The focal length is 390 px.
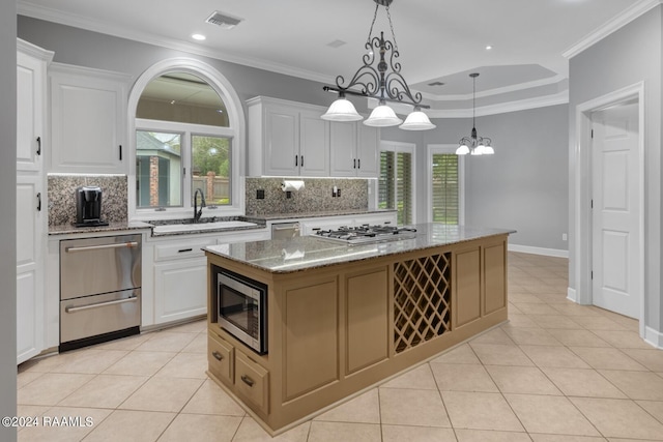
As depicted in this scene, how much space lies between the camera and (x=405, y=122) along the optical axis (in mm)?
3084

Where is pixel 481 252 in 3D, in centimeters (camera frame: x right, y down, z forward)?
(127, 26, 331)

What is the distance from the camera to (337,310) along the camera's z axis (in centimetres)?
228

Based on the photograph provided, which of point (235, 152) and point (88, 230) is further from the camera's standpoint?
point (235, 152)

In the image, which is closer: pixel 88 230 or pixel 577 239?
pixel 88 230

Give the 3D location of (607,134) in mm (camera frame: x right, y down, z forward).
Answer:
(2925, -922, 4117)

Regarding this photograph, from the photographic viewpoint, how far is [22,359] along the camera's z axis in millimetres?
2729

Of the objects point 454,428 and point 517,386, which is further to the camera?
point 517,386

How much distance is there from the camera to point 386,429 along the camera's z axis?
2100mm

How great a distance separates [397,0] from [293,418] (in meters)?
3.25

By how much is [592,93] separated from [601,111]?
225 millimetres

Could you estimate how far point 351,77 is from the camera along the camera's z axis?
5.61 meters

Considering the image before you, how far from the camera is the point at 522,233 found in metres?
7.40

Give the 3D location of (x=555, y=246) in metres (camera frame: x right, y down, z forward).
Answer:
(4.03, 0.46, 6.98)

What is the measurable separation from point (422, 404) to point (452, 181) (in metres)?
6.32

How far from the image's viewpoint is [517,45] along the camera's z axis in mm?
4328

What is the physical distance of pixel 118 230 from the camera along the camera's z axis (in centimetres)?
324

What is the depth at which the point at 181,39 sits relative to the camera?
4129mm

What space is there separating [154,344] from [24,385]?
89 centimetres

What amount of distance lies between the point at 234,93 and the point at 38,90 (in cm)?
212

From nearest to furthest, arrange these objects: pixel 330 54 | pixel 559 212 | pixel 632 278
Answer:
pixel 632 278
pixel 330 54
pixel 559 212

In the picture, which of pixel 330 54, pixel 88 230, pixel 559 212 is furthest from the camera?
pixel 559 212

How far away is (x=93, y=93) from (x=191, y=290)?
1.96 metres
